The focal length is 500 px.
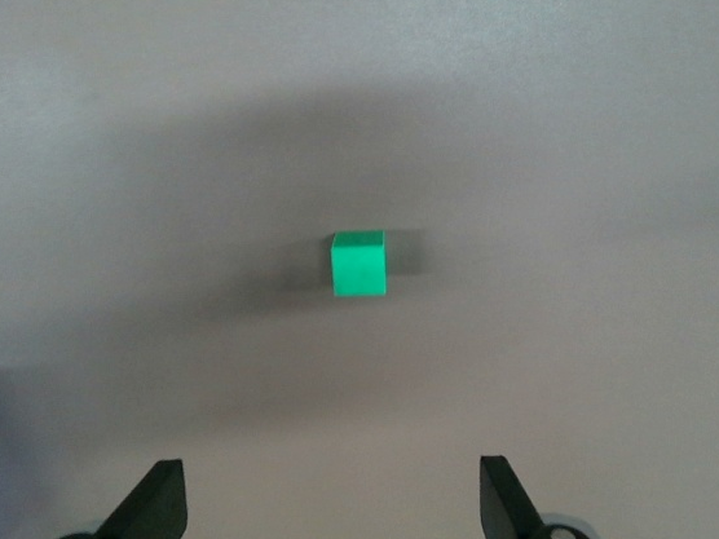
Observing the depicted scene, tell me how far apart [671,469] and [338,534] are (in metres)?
0.317

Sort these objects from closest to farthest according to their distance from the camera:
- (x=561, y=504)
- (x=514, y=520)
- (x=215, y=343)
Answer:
(x=514, y=520)
(x=215, y=343)
(x=561, y=504)

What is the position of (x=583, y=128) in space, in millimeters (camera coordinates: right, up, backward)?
(148, 93, -329)

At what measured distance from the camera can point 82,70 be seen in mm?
333

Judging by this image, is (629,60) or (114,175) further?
(114,175)

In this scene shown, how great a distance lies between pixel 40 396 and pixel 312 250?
0.287 m

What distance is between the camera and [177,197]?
1.194 ft

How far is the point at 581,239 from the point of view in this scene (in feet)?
1.177

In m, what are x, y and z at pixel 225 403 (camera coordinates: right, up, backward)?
(-0.117, -0.117, -0.435)

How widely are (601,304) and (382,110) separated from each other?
0.220 m

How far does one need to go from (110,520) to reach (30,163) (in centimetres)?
33.0

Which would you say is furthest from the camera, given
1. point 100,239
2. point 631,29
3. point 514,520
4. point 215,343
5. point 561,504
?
point 561,504

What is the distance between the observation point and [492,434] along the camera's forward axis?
16.95 inches

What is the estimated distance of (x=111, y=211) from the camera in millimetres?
371

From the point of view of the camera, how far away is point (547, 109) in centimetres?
32.6

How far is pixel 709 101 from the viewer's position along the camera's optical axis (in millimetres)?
318

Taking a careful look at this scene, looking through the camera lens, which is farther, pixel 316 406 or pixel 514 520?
pixel 316 406

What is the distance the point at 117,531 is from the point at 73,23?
32.7 cm

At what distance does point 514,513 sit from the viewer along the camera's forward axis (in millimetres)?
114

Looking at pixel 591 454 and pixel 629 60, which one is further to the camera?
pixel 591 454

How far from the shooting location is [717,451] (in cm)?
42.4

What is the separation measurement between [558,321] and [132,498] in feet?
1.104

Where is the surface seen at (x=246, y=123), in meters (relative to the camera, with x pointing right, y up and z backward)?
(-0.076, 0.099, -0.341)
